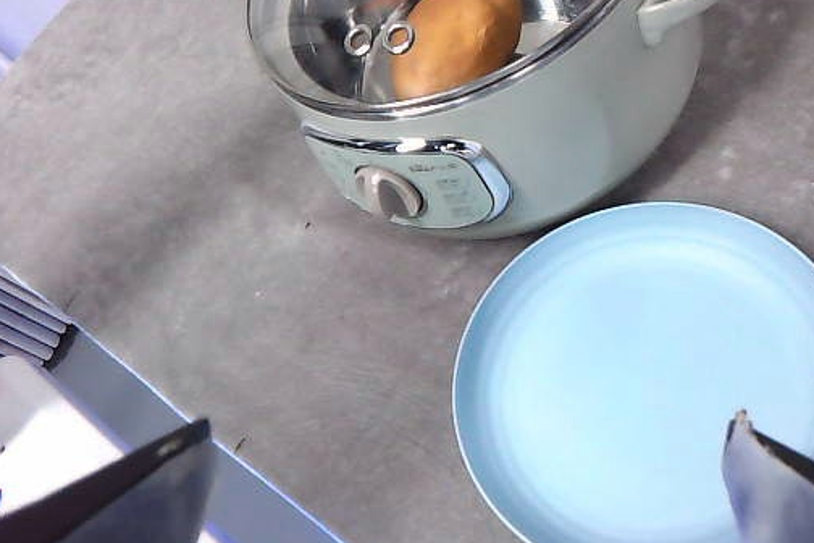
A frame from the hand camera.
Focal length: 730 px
> Does the right half of the photo contain less or more of the plate located at (648, 320) than the left half?
a. more b. less
a. more
> If a curtain were drawn across the photo starting from the right edge, would the plate located at (648, 320) be hidden before the centre is?
a. yes b. no
a. yes
